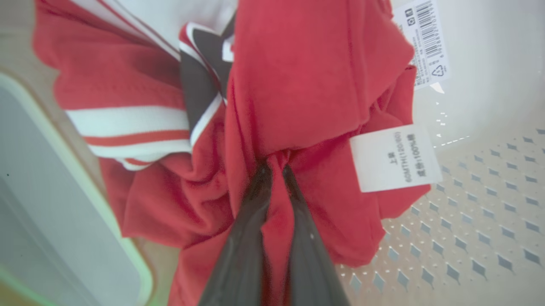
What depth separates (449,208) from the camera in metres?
0.13

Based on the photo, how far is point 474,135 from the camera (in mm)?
163

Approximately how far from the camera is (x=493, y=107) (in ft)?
0.55

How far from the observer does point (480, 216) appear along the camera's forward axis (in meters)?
0.12

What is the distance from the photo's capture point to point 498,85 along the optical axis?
16.5 cm

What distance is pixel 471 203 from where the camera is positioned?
0.12m

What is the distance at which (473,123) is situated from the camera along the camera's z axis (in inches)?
6.76

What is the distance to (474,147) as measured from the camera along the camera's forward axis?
155 millimetres

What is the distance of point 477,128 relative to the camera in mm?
167
